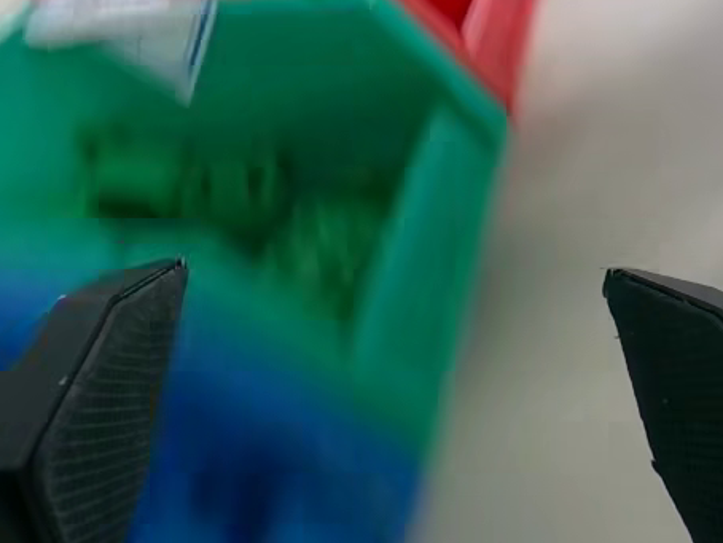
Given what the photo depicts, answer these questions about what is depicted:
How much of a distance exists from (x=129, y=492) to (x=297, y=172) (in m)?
0.167

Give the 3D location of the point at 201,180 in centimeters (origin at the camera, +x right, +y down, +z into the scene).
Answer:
(-5.9, -3.3, 22.7)

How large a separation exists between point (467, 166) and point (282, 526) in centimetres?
11.5

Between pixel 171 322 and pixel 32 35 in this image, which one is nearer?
pixel 171 322

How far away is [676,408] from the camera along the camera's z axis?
8.2 centimetres

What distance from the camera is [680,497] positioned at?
0.269 feet

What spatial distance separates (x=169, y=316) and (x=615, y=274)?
0.070 meters

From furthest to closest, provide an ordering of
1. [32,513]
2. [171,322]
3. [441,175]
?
[441,175]
[171,322]
[32,513]

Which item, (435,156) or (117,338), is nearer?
(117,338)

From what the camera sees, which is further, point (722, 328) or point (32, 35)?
point (32, 35)

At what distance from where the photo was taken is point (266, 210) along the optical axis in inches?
8.52

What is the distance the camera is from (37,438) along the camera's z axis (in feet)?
0.184

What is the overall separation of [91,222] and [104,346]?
0.175m

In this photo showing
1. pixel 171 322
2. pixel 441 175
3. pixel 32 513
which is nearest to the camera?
pixel 32 513

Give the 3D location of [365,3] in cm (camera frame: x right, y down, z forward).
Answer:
(0.1, -7.8, 17.8)

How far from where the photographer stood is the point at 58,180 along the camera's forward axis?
8.68 inches

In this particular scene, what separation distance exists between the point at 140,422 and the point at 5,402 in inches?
0.86

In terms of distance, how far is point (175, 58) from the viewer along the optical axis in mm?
216

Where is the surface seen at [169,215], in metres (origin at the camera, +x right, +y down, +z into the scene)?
(-0.070, -0.020, 0.226)

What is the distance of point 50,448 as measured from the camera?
57 mm

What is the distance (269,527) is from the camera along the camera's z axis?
12.8 centimetres

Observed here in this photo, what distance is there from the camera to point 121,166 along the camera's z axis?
0.749 feet

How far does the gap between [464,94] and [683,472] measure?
140 millimetres
